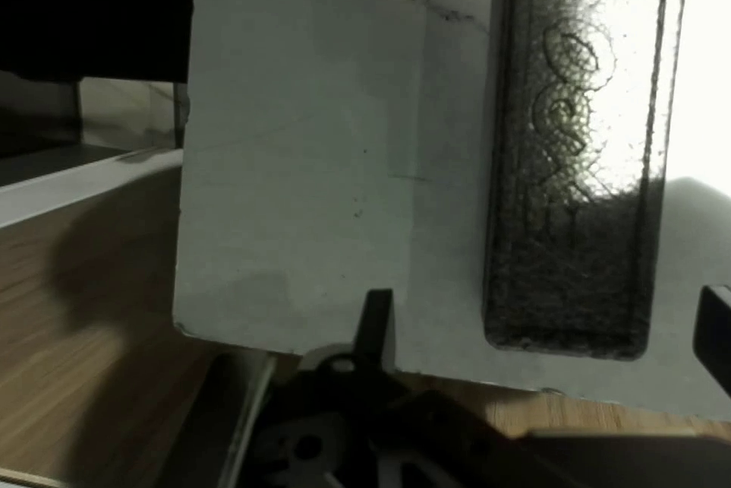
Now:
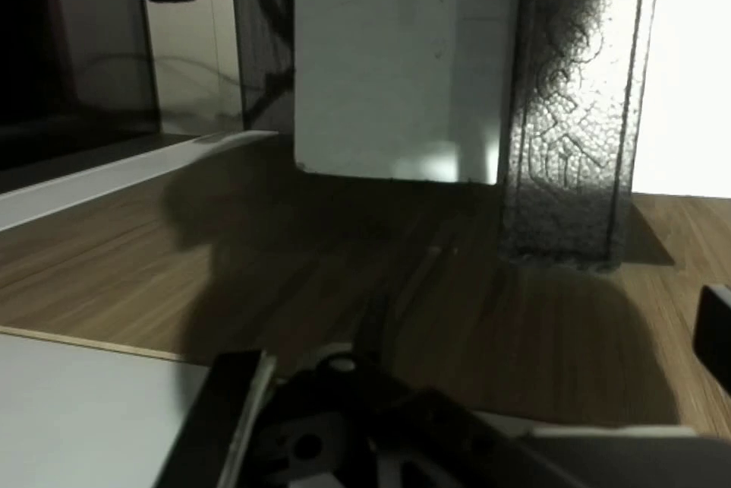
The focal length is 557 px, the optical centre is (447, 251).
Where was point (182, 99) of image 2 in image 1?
[108, 109]
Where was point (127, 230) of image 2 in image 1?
[13, 283]
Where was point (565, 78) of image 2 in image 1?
moved
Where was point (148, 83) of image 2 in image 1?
[70, 88]
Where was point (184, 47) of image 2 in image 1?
hidden
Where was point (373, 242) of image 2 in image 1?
hidden
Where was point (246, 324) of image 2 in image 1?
[134, 431]
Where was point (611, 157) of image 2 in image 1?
moved
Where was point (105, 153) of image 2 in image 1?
[10, 168]
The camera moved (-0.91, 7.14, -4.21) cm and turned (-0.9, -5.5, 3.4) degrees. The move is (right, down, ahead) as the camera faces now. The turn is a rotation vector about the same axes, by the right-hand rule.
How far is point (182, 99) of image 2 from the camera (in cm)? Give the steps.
Same point in image 1: (108, 109)
Lens distortion: small
Corrected for the turn = (108, 109) rotated by (0.9, 5.5, -3.4) degrees = (169, 125)
Disparity in y = 125 − 99 = 26 px
Pixels from centre = 125 − 251 = -126 px
Depth = (focal length × move down − pixels from centre × move ahead) / disparity = (557 × 7.14 − (-126) × (-4.21)) / 26 = (3976.98 − 530.46) / 26 = 3446.52 / 26 = 132.6 cm
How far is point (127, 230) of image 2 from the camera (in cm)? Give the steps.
Same point in image 1: (13, 283)
Lens distortion: small
Corrected for the turn = (13, 283) rotated by (0.9, 5.5, -3.4) degrees = (96, 295)
Disparity in y = 295 − 230 = 65 px
Pixels from centre = 295 − 251 = 44 px
Depth = (focal length × move down − pixels from centre × move ahead) / disparity = (557 × 7.14 − 44 × (-4.21)) / 65 = (3976.98 − (-185.24)) / 65 = 4162.22 / 65 = 64.0 cm
